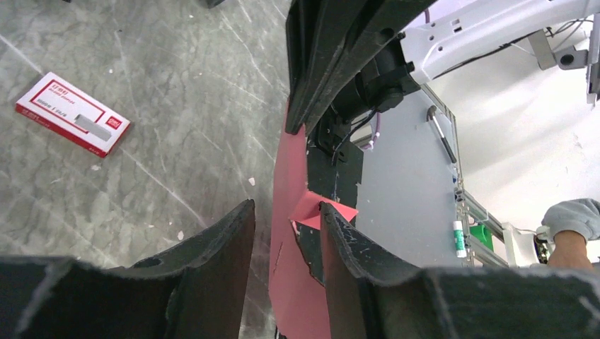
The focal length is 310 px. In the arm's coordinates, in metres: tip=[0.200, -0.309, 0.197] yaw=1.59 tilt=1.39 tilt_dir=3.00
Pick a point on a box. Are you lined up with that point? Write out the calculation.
Box: at (55, 104)
Going straight down, the gripper lands at: (162, 254)
Gap right in the image ≈ -0.110 m
Gap up in the image ≈ 0.101 m
Image right, in the arm's axes = (cos(yaw), sin(yaw)) = (cos(1.59), sin(1.59)) = (-0.019, 1.000)
Image up, in the arm's axes = (-sin(yaw), cos(yaw)) = (-1.000, -0.019)
Move = gap right × image right + gap up × image up = -0.110 × (-0.019, 1.000) + 0.101 × (-1.000, -0.019) = (-0.099, -0.112) m
Target = tip + move = (0.200, -0.309) + (-0.099, -0.112) = (0.101, -0.421) m
Length of the move = √((-0.099)² + (-0.112)²) = 0.149 m
Lined up (within 0.02 m)? 0.149 ≥ 0.02, so no
